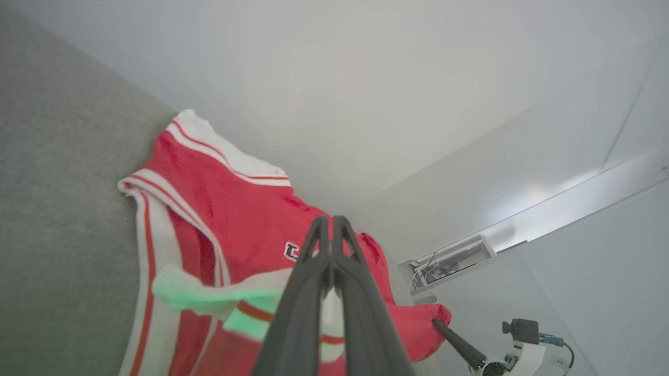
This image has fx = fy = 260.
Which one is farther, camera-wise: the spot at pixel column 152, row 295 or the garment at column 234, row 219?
garment at column 234, row 219
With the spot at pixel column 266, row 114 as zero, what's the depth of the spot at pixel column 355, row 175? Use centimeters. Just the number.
18.4
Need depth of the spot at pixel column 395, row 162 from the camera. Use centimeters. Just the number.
64.5
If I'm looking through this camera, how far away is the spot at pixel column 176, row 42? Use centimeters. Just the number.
34.5
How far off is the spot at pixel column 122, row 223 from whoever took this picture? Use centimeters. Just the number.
16.5
